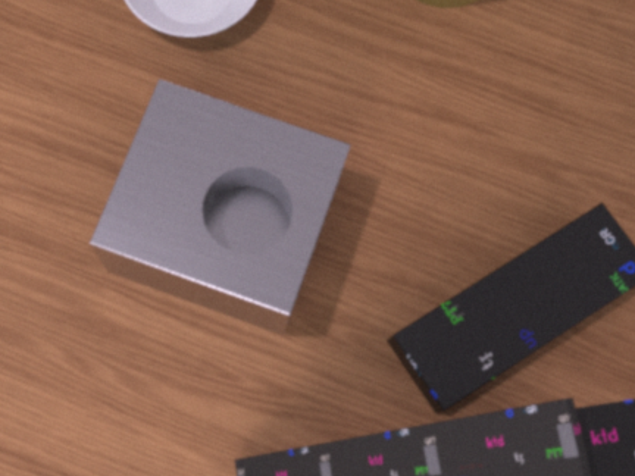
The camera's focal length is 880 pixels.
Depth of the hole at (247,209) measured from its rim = 0.033 m
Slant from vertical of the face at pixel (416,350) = 89 deg
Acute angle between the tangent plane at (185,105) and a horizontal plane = 0 deg
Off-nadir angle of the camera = 16 deg
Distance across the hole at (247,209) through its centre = 0.051 m
